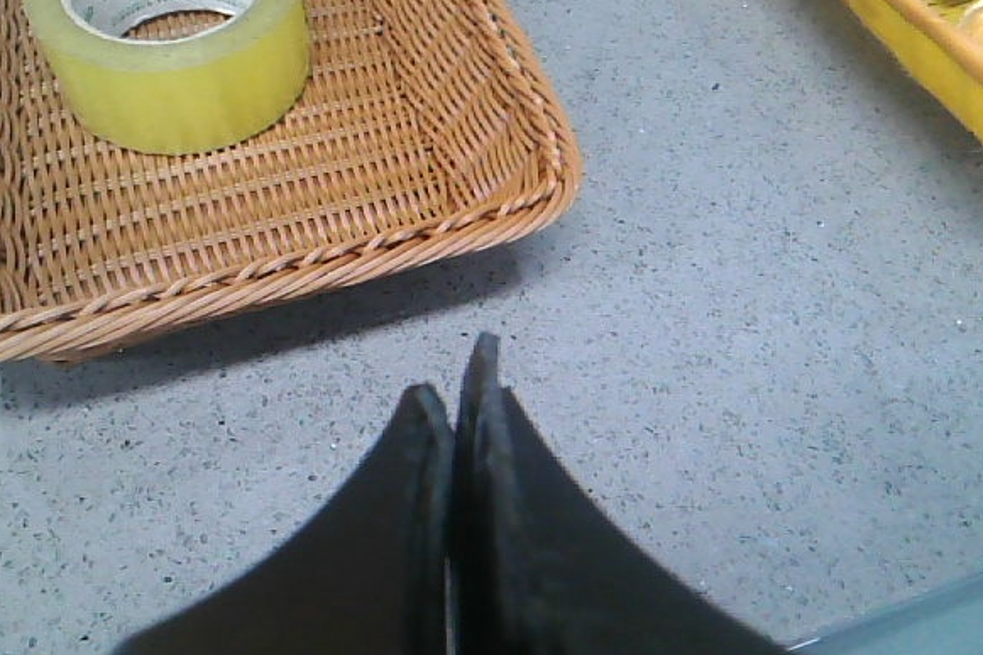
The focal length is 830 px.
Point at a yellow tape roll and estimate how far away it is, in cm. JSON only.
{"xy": [207, 90], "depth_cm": 33.7}
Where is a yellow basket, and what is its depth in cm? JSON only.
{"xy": [911, 16], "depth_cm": 36.7}
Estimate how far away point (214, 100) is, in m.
0.342
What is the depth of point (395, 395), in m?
0.319
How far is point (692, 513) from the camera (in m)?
0.299
